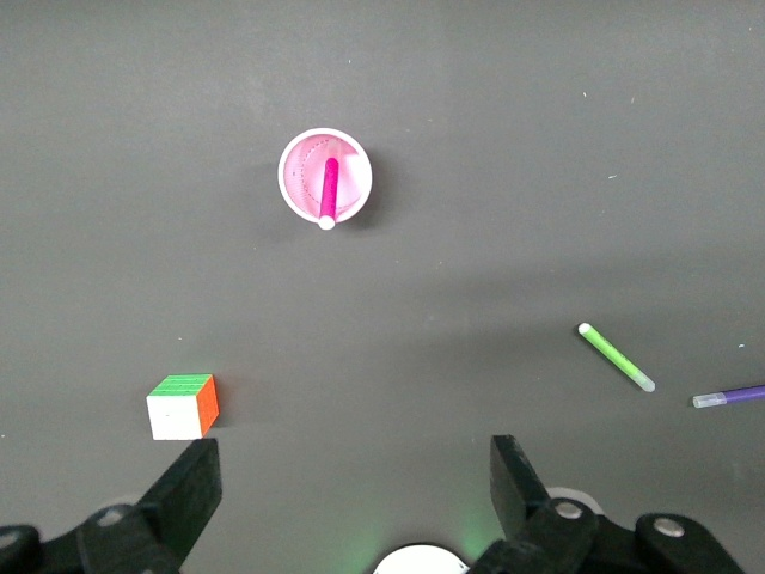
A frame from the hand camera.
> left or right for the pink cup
left
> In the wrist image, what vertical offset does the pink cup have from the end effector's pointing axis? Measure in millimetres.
159 millimetres up
